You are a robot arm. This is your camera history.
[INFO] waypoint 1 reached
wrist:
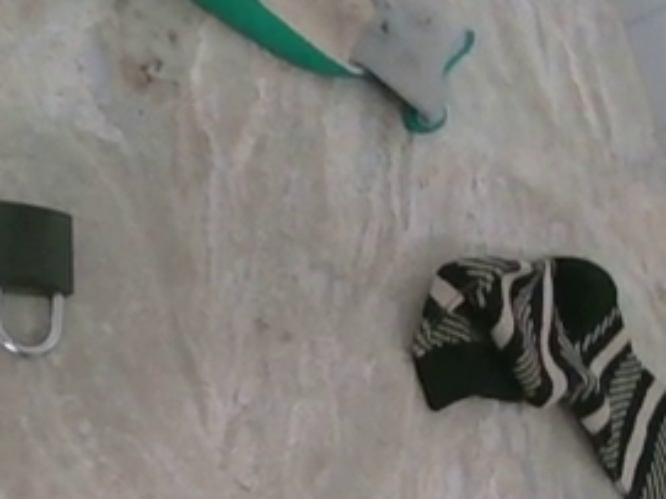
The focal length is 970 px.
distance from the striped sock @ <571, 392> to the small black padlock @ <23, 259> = 290 mm.
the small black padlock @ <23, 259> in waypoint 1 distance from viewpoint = 311 mm.
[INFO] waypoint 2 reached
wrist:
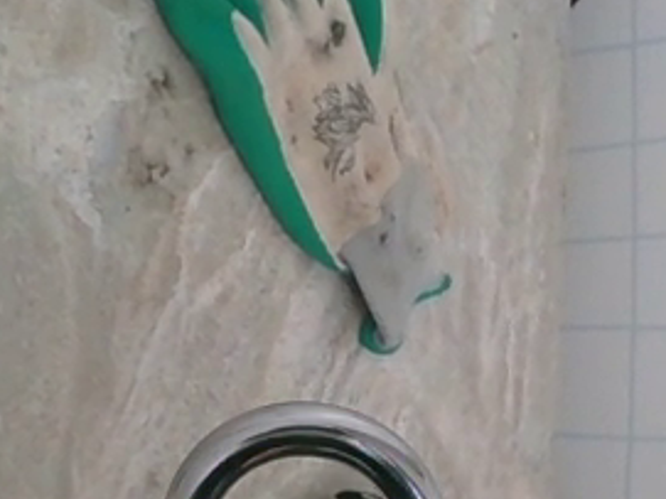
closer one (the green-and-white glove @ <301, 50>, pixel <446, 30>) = The green-and-white glove @ <301, 50>.
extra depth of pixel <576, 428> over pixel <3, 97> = 419 mm.
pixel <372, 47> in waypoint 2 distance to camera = 432 mm.
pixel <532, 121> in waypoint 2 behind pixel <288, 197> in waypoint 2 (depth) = 239 mm.
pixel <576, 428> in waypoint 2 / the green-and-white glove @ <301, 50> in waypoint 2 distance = 429 mm.
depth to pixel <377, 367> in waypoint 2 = 456 mm.
